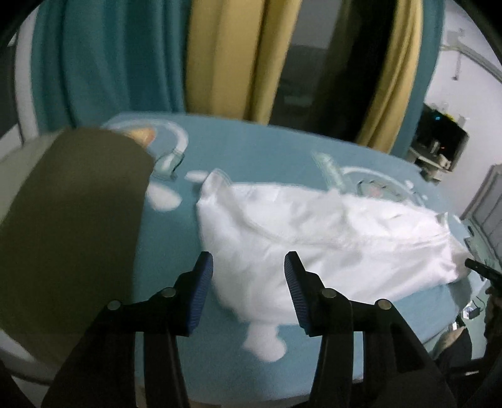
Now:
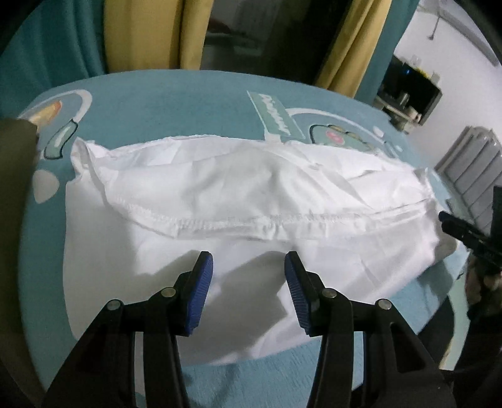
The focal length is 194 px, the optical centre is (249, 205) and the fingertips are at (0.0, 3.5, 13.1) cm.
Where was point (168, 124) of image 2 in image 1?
[259, 171]
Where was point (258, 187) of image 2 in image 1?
[335, 221]
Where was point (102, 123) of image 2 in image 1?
[205, 160]
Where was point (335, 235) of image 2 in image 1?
[378, 250]
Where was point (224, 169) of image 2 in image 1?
[314, 210]
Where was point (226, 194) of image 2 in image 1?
[318, 224]
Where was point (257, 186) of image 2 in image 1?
[335, 221]
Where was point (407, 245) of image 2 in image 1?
[421, 261]
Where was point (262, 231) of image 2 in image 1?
[340, 244]
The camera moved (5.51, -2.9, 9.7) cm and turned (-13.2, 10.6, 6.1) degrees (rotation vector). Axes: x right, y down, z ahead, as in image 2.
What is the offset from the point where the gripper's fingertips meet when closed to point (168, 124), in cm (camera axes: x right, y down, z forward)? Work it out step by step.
Match in image 1: (259, 171)
Lens distortion: too large to triangulate
Estimated depth ≈ 22.1 cm
Right of the camera ≈ -10.6 cm
Down from the camera ≈ -10.6 cm
From the fingertips = (right, down, depth) - fingertips = (-10.6, -10.6, 22.1) - (0.0, 3.5, 13.1) = (-10.6, -14.1, 9.0) cm
Between the fingers? no
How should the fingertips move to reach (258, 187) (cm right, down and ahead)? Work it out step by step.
Match in image 1: (335, 221)
Lens distortion: too large to triangulate
Estimated depth ≈ 16.9 cm
Right of the camera = (x - centre x) * depth / focal length = (258 - 249) * 16.9 / 194 = 0.8 cm
Down from the camera = (y - centre y) * depth / focal length = (187 - 205) * 16.9 / 194 = -1.6 cm
From the fingertips = (right, down, depth) - fingertips = (0.8, -1.6, 16.9) - (0.0, 3.5, 13.1) = (0.8, -5.1, 3.8) cm
Between the fingers? no
